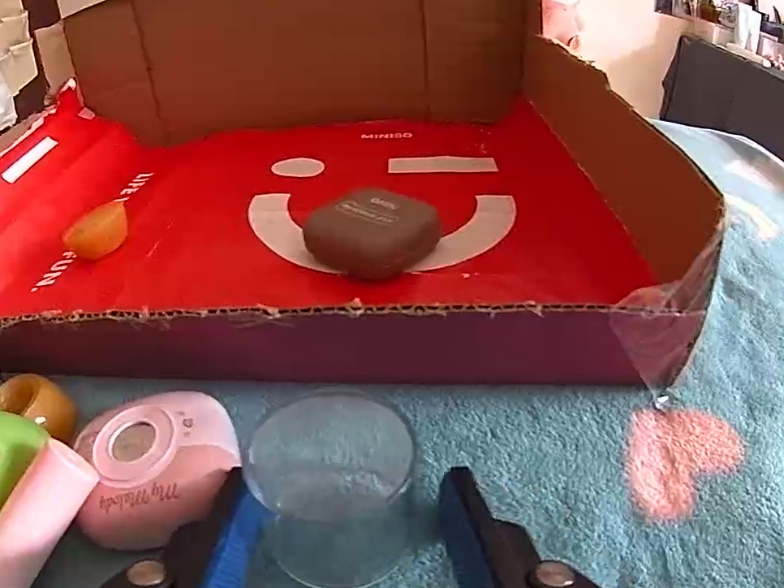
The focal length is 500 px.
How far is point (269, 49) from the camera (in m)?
0.302
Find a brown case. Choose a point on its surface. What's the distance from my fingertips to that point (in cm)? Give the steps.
Where the fingertips would meet: at (352, 490), depth ≈ 12.9 cm
Brown case: at (370, 232), depth ≈ 18.9 cm
Ahead = object depth - fingertip depth = 18.9 - 12.9 = 6.0 cm
Right of the fingertips ≈ 0.8 cm
Down from the fingertips ≈ -8.3 cm
Straight-line distance = √(ahead² + right² + down²) = √(6.0² + 0.8² + (-8.3)²) = 10.3 cm
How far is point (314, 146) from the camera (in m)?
0.316
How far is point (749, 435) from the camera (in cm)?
12.4
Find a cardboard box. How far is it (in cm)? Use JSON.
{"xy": [264, 343], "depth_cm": 13.7}
